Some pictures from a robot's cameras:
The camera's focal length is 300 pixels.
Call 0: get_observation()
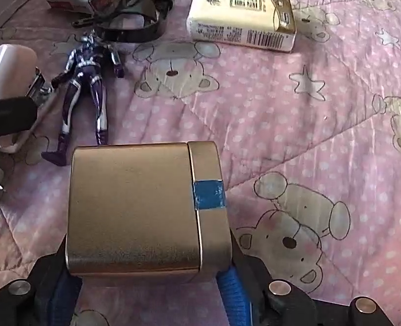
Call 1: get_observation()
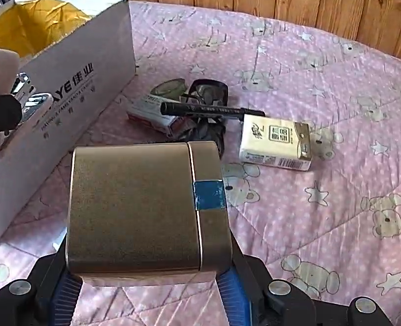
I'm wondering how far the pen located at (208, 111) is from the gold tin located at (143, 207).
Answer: About 227 millimeters.
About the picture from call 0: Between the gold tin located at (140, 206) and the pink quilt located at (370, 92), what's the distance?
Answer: About 188 millimeters.
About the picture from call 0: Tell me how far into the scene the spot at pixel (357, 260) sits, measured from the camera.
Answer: About 139 millimeters.
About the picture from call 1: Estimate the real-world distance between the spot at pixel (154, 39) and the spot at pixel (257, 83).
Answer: About 212 millimeters.
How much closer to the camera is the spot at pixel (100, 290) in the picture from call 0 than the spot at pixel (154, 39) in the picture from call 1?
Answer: 376 millimeters.
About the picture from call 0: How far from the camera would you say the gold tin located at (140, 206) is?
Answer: About 97 millimeters.
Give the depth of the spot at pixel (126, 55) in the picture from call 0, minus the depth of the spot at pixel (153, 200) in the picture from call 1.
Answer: 99 millimeters.
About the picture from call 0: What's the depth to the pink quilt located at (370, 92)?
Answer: About 195 millimeters.
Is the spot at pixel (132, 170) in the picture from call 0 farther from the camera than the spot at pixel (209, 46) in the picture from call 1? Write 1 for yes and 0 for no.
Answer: 0
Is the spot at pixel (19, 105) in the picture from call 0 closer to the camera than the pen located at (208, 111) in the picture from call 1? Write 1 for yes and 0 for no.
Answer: 1
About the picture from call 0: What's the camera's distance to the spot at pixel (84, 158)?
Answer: About 103 millimeters.
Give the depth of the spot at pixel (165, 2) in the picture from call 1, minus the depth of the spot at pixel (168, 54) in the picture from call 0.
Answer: 438 millimeters.
